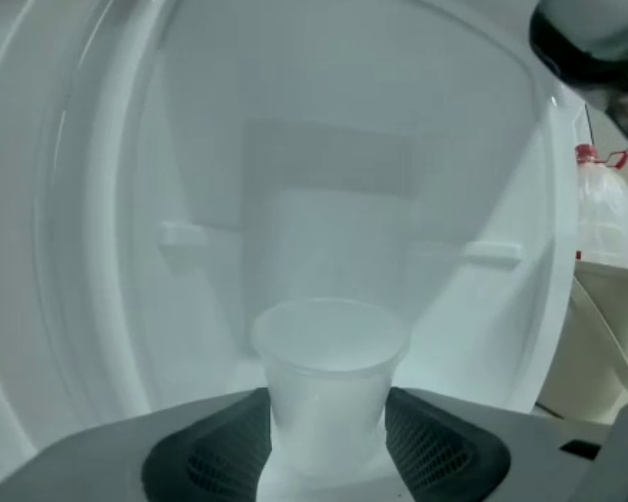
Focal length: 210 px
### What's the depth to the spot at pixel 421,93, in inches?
roughly 9.3 in

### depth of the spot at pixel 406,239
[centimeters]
roughly 24.9 cm

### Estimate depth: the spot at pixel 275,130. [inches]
roughly 8.8 in

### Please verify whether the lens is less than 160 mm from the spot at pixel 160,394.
no

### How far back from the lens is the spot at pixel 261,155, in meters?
roughly 0.223 m

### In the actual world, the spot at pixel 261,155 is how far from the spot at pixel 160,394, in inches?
roughly 12.2 in

